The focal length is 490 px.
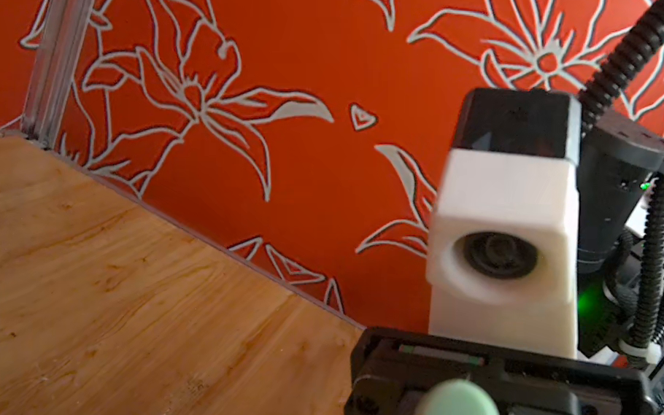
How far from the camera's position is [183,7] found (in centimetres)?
79.5

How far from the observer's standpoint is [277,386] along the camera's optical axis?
0.59 m

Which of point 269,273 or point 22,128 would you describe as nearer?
point 269,273

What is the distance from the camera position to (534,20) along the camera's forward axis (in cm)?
64.1

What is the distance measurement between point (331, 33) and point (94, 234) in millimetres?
399

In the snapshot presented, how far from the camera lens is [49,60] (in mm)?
842

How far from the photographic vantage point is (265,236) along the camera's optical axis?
853 mm

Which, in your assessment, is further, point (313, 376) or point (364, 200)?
point (364, 200)

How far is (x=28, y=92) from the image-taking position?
85.0 cm

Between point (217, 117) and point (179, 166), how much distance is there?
10.4 centimetres

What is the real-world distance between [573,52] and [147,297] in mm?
619

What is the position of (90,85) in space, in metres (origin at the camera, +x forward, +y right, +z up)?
(0.874, -0.356, 0.174)

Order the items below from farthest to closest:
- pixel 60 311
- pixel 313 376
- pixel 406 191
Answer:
pixel 406 191
pixel 313 376
pixel 60 311

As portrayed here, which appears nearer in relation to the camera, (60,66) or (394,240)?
(394,240)

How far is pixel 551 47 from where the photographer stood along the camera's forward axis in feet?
2.11

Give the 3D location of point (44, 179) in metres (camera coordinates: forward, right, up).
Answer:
(0.759, -0.366, 0.033)

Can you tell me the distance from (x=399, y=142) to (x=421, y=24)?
16.0cm

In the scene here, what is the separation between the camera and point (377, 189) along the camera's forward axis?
77.3 centimetres

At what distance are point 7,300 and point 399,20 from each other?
1.781 ft

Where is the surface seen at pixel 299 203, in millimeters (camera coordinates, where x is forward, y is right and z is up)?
(819, -43, 6)

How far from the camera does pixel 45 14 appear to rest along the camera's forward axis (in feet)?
2.66

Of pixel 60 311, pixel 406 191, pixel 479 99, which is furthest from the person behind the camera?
pixel 406 191

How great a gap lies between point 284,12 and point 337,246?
336 millimetres
